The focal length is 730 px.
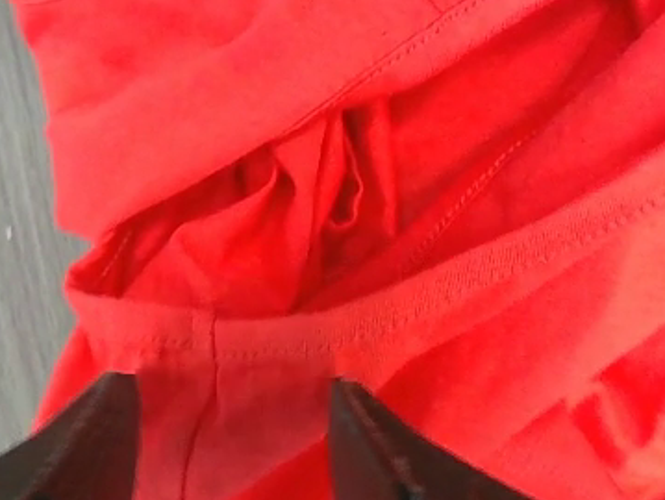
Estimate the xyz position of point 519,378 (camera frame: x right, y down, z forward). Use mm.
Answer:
(41, 29, 166)

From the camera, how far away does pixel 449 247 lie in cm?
18.3

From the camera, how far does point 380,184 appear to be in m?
0.188

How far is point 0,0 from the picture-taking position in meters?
0.223

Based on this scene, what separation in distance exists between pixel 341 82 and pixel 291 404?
0.069 metres

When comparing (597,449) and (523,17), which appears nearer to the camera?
(523,17)

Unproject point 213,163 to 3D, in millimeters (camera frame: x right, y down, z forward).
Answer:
(-27, -19, 163)

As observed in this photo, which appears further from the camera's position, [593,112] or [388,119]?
[388,119]

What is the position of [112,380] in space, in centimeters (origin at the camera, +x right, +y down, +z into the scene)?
(-4.1, 2.5, 13.2)

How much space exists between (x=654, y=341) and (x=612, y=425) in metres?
0.023

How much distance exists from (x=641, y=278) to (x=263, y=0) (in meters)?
0.101

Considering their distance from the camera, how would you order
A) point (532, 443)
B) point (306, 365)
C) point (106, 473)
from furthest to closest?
point (532, 443) > point (306, 365) > point (106, 473)

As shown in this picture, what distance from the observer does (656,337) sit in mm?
182

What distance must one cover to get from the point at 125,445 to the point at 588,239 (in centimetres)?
9.7

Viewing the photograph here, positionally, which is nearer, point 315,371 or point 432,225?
point 315,371

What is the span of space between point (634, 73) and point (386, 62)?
0.050 m

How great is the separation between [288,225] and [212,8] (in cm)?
5.2

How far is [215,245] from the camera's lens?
0.176 m

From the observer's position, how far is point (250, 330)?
15.2cm

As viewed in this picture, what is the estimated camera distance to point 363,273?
191mm

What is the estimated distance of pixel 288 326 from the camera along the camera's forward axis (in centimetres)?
15.0

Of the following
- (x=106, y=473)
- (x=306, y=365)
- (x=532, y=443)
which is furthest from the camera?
(x=532, y=443)

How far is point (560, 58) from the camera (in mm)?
180
